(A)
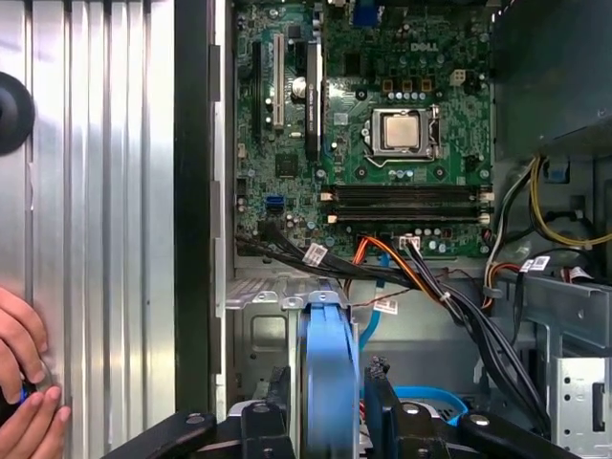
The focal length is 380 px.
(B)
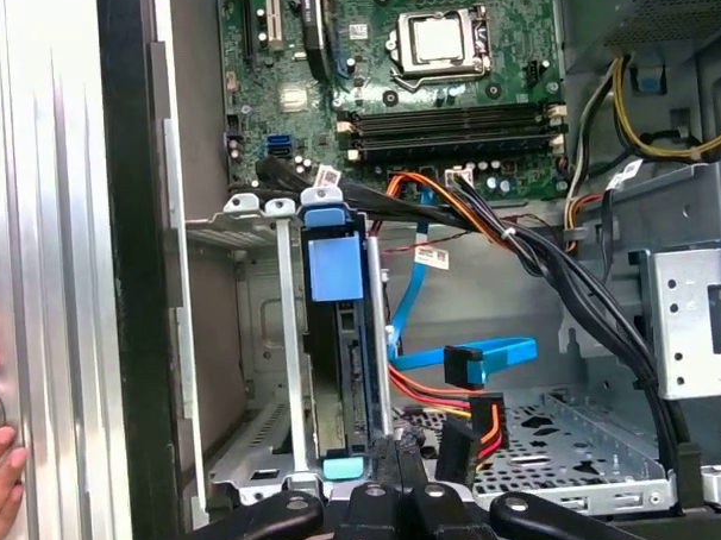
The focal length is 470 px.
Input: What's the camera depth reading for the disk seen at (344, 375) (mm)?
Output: ~202 mm
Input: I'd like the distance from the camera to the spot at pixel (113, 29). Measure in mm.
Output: ~185 mm
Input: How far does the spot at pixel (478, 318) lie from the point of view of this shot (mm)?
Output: ~354 mm
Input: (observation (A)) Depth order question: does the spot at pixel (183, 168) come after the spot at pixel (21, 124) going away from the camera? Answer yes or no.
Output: no
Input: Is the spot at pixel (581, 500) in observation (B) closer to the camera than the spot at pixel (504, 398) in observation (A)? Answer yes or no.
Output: yes
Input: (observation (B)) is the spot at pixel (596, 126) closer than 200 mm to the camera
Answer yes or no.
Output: no
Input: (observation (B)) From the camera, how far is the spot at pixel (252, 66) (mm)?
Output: ~341 mm
